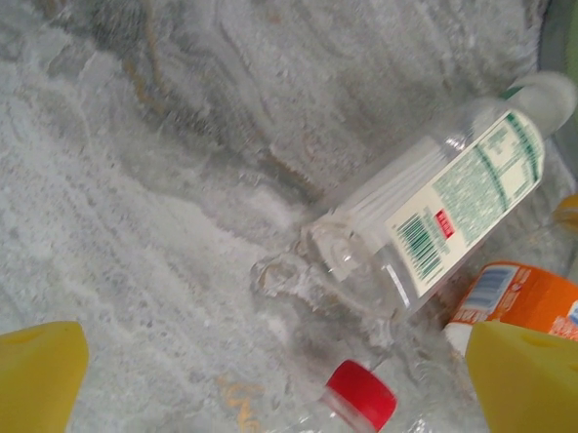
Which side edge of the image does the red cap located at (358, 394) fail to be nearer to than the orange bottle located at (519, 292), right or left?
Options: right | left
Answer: right
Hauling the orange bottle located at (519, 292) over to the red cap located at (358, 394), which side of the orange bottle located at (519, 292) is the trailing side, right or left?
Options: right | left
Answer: right
